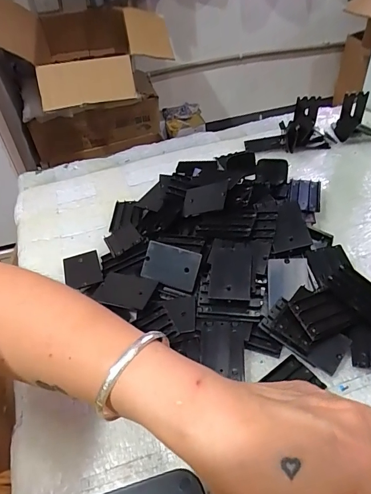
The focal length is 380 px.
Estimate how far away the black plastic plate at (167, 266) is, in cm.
36.4
